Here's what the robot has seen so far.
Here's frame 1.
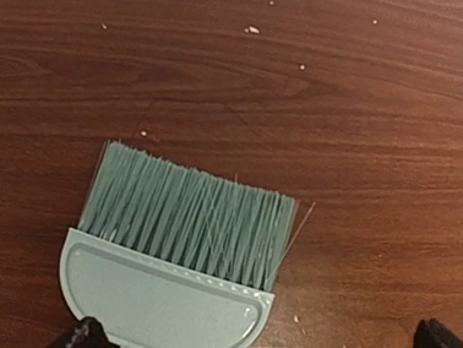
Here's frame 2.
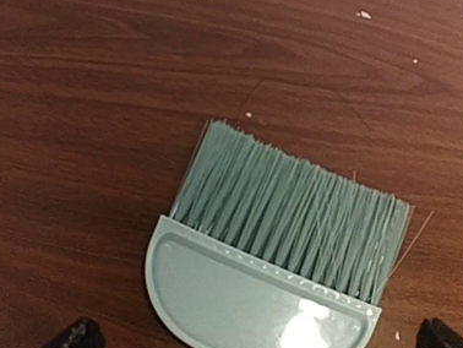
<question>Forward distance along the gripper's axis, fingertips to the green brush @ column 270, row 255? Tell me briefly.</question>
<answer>About 92 millimetres.</answer>
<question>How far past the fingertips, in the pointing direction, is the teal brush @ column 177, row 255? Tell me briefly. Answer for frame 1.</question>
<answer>109 millimetres more.</answer>
